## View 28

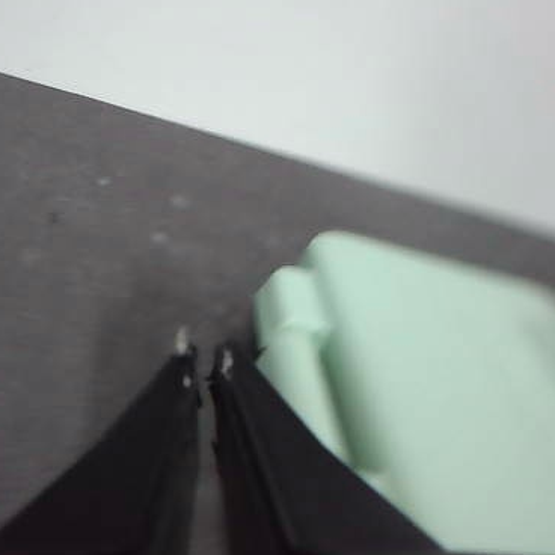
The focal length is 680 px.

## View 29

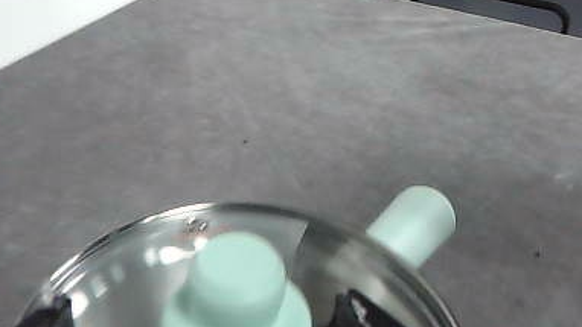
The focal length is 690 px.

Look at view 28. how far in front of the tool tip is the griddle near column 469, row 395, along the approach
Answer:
11.9cm
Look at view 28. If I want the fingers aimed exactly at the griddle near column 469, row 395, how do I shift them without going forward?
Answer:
right 10.0cm, down 9.4cm
